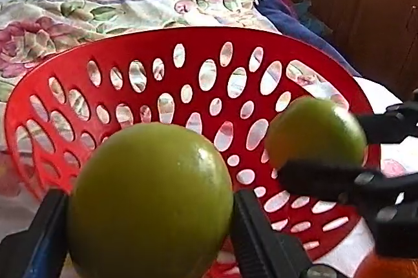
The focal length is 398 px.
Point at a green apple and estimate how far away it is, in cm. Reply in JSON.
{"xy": [150, 212], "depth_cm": 9.5}
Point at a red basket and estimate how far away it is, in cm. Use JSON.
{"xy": [156, 69], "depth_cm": 34.8}
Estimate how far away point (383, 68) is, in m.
1.431
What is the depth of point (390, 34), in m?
1.358
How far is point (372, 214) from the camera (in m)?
0.131
